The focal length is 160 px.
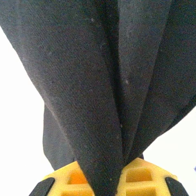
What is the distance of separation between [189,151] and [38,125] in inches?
8.68

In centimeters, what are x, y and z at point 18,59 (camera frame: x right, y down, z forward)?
(-12.1, -5.8, 25.0)

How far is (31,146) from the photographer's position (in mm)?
257

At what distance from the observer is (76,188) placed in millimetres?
58

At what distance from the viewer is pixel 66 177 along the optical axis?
0.213 ft

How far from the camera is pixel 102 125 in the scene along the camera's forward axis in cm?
5.9

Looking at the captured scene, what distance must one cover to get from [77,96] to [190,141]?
0.20m

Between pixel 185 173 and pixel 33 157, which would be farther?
pixel 33 157

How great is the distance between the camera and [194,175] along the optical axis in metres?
0.21

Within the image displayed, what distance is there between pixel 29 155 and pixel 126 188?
0.793 feet

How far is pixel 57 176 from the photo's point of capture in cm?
6.6

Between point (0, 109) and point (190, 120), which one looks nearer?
point (190, 120)

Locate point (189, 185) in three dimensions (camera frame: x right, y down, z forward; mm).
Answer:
(124, 119, 209)

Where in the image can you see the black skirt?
(110, 81)

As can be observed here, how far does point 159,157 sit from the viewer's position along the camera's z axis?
215mm

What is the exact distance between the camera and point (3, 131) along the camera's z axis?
0.873ft

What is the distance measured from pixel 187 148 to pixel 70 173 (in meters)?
0.19

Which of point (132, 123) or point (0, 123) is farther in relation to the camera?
point (0, 123)
